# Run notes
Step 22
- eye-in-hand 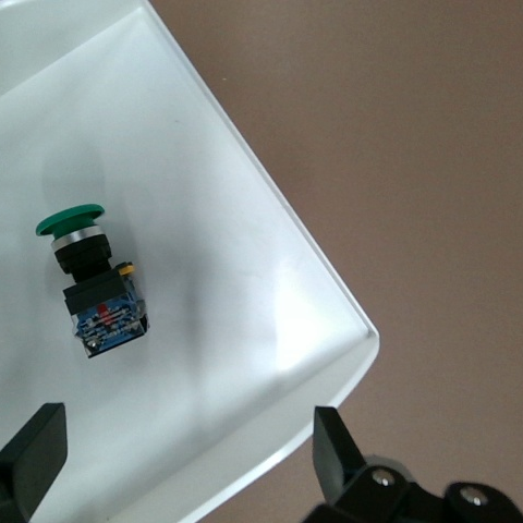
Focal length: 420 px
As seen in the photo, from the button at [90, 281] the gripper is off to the right.
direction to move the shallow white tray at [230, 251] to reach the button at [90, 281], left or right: left
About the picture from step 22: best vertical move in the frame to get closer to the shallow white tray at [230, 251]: up
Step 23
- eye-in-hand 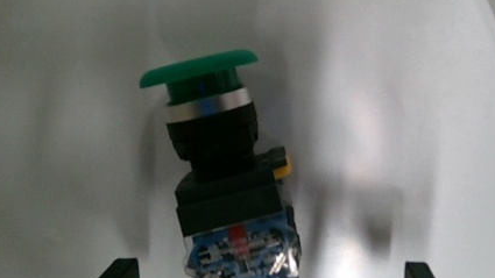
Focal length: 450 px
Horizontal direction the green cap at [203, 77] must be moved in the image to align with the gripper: right.
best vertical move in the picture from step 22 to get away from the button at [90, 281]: down
